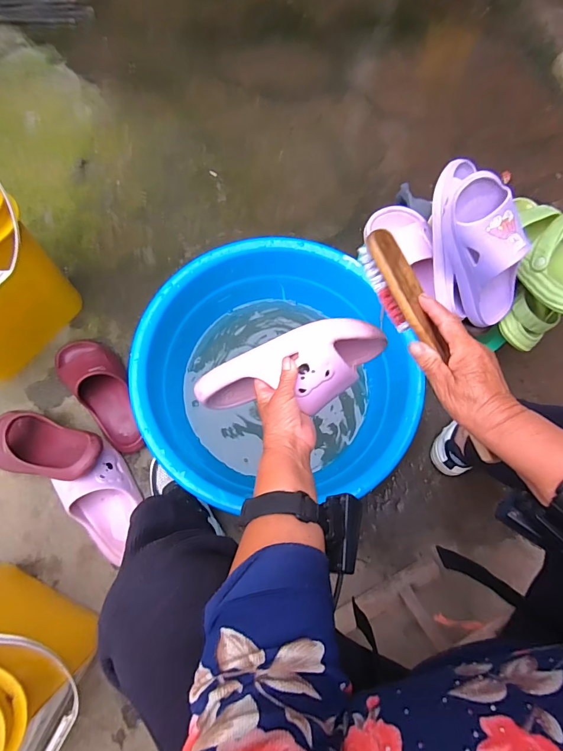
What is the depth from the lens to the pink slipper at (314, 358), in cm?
47.7
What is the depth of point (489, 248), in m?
0.529
